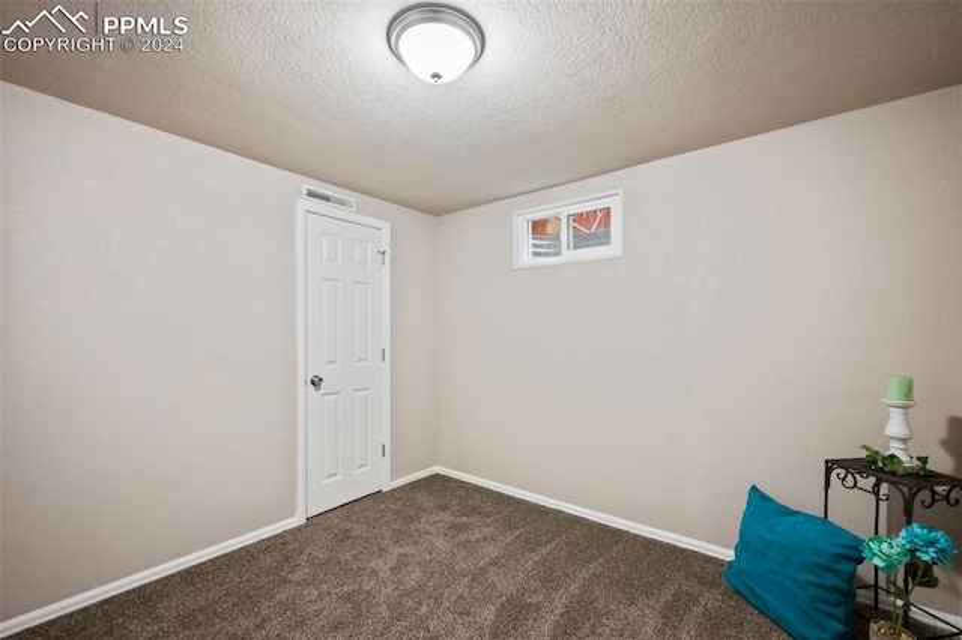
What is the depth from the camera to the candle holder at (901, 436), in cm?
180.9
